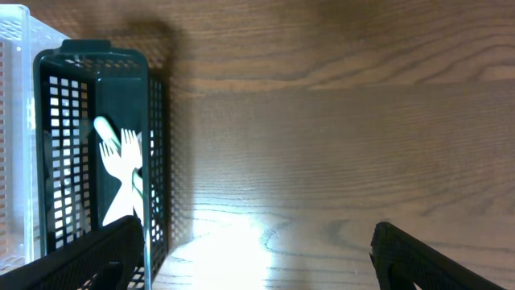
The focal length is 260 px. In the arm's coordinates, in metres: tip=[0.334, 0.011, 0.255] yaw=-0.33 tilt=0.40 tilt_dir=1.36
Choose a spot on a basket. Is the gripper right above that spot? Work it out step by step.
Basket: pixel (95, 81)
Going straight down, the gripper lands at: (265, 163)
Offset right in the image: about -0.239 m
Offset up in the image: about 0.111 m
Image right, in the arm's axes = (cos(yaw), sin(yaw)) = (cos(-0.33), sin(-0.33)) = (0.946, -0.324)
Image up, in the arm's axes = (-sin(yaw), cos(yaw)) = (0.324, 0.946)
Move = offset right * image right + offset up * image up = -0.239 * (0.946, -0.324) + 0.111 * (0.324, 0.946) = (-0.190, 0.182) m
Goal = tip + move = (0.334, 0.011) + (-0.190, 0.182) = (0.144, 0.193) m
Length of the move = sqrt((-0.190)^2 + 0.182^2) = 0.263 m
Lined up (within 0.02 m)? 0.263 >= 0.02, so no
